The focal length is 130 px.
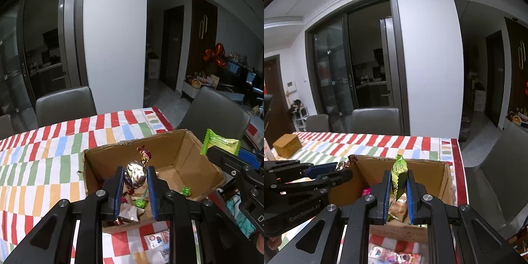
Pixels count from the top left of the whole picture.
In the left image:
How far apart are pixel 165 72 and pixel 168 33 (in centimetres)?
110.5

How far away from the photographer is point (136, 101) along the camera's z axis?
1.460 metres

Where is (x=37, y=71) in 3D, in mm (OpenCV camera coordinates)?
(-2479, -1613, 2289)

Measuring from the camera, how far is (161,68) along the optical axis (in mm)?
3088

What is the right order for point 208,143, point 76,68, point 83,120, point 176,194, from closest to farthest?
point 176,194
point 208,143
point 83,120
point 76,68

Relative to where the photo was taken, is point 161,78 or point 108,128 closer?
point 108,128

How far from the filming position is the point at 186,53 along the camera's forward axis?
190.0cm

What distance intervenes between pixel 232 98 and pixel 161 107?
1904 mm

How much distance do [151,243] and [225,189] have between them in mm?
468

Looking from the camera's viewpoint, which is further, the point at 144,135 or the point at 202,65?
the point at 202,65

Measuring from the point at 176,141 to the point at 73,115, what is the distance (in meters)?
0.573

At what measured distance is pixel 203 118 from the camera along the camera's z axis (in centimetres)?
65.5

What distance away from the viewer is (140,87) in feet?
4.451

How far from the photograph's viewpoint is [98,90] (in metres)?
1.246

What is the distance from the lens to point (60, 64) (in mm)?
2407

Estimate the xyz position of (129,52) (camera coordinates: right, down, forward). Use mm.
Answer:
(-28, -784, 1062)

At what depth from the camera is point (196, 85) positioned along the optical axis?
1901mm
